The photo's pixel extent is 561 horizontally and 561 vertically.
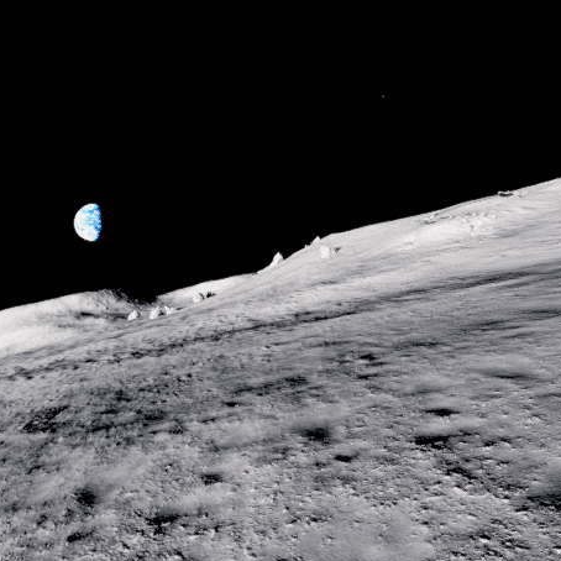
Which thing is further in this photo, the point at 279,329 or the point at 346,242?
the point at 346,242

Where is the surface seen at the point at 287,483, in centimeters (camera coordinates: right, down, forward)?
(12, 303, 581)

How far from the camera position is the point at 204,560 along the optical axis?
4.61 m

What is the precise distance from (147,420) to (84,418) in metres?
3.75

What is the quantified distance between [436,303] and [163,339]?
2691 centimetres

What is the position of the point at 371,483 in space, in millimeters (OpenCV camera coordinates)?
(1239, 2753, 5191)

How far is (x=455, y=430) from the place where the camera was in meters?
5.99

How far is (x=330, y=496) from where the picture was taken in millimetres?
5175

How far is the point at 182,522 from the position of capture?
18.3ft

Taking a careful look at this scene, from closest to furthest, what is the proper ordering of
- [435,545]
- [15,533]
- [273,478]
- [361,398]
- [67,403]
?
[435,545] → [273,478] → [15,533] → [361,398] → [67,403]

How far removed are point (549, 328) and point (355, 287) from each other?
88.3ft

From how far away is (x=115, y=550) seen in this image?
535 centimetres

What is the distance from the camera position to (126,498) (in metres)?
6.80

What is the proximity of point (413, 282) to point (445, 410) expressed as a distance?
25.5m

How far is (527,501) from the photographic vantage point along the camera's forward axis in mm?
4022

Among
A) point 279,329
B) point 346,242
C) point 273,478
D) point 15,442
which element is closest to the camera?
point 273,478

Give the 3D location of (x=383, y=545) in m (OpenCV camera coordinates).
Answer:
(1.09, 2.78, 4.00)

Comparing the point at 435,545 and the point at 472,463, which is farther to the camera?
the point at 472,463

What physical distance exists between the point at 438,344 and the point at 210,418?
6.73 meters

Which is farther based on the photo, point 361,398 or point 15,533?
point 361,398

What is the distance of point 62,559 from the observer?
5.51 metres

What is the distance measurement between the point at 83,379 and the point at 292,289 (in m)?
28.6

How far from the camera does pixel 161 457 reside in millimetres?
8234
